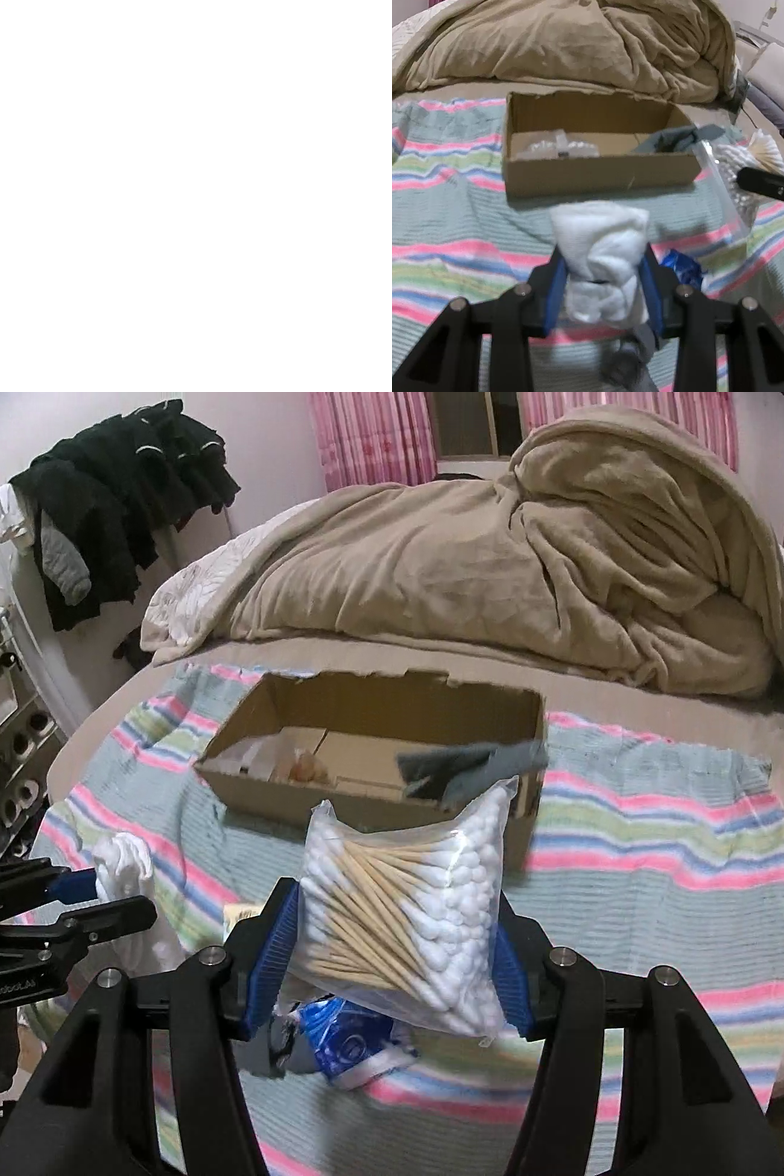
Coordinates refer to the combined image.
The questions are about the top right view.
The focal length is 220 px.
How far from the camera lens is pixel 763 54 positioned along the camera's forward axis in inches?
36.18

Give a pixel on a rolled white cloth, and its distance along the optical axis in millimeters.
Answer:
(604, 249), 102 millimeters

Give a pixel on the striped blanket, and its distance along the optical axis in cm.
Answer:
(424, 213), 19.8 cm

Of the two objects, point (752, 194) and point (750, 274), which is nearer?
point (752, 194)

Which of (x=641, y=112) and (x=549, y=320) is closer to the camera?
(x=549, y=320)

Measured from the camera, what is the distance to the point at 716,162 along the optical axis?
0.16 metres

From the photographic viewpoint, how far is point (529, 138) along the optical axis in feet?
0.95

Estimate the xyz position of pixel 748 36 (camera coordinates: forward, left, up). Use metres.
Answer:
(1.150, -1.374, 1.399)

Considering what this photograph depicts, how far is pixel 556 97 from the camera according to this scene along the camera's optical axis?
0.27m

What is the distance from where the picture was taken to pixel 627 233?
0.11 meters

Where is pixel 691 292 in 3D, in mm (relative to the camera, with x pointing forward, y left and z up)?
(72, -39, -37)

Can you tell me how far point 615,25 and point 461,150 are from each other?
1.563 feet

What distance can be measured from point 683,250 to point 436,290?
269 mm

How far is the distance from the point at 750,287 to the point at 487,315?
309 mm

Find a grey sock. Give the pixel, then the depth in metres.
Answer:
[633, 368], 0.150 metres

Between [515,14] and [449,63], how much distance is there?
22.2 cm

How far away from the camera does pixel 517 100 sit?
25.7 centimetres

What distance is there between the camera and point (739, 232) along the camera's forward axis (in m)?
0.14

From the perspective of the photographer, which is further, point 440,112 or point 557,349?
point 440,112

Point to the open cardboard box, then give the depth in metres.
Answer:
(600, 173), 0.229 metres

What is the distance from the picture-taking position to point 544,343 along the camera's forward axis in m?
0.16

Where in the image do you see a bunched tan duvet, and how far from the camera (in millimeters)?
(586, 36), 415 millimeters
